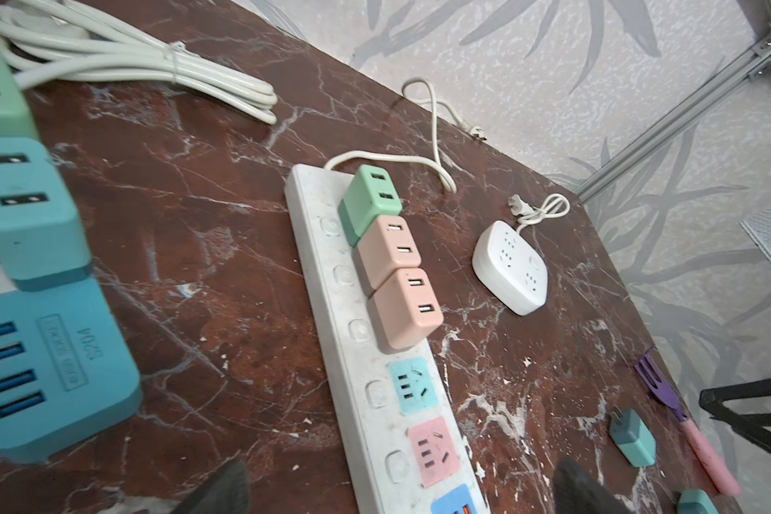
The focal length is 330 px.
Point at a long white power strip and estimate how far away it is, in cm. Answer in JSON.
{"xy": [364, 355], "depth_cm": 22.5}
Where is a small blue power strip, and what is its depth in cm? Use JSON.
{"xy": [34, 374], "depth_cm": 13.5}
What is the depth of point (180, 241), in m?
0.224
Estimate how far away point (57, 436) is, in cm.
13.7
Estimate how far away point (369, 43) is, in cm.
47.9
